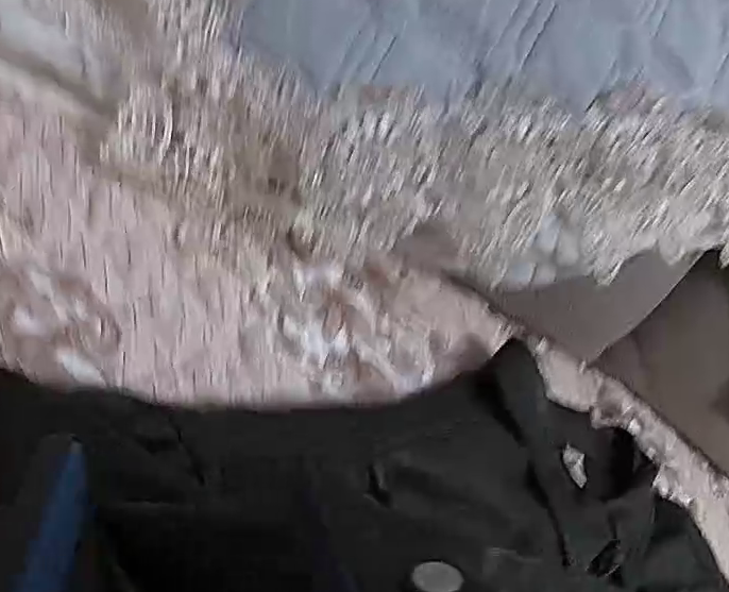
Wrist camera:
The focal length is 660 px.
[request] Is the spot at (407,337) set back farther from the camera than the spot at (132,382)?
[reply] yes
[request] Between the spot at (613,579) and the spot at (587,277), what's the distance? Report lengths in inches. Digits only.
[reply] 7
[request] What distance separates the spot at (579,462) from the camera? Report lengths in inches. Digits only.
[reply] 15
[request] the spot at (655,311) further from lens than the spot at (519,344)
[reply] yes
